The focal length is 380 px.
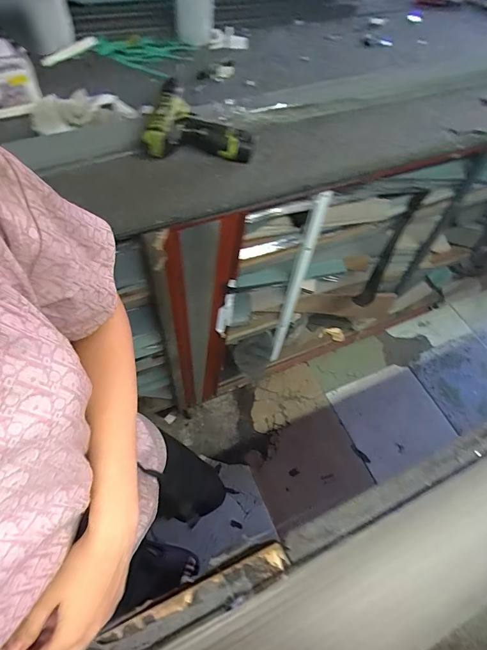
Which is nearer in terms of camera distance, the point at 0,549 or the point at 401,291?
the point at 0,549

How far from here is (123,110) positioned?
674 millimetres

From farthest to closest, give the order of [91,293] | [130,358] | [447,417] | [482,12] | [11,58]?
[447,417] → [482,12] → [11,58] → [130,358] → [91,293]

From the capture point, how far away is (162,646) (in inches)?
15.57

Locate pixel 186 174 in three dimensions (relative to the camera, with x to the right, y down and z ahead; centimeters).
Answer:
(-9.2, -24.5, 62.1)

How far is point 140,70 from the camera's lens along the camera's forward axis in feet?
2.553

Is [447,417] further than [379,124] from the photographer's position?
Yes

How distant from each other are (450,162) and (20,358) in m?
1.034

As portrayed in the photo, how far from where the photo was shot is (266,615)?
1.321ft

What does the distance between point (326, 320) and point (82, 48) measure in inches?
42.67

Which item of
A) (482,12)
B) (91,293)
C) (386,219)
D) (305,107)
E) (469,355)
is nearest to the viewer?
(91,293)

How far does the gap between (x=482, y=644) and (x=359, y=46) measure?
1164 millimetres

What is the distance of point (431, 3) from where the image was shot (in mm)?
1148

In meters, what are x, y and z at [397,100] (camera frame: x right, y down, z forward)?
(0.325, -0.473, 0.805)

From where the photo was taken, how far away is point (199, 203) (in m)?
0.606

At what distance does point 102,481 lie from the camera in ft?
1.215

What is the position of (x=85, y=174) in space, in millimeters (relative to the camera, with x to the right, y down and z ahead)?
(-260, -246, 626)

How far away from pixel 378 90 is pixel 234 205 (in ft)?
1.448

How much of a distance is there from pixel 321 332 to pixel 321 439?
41.2 centimetres

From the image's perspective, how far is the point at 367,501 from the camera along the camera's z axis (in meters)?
0.489

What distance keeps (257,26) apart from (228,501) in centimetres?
143.2

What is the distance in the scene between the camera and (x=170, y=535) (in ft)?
4.165

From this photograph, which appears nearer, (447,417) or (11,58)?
(11,58)
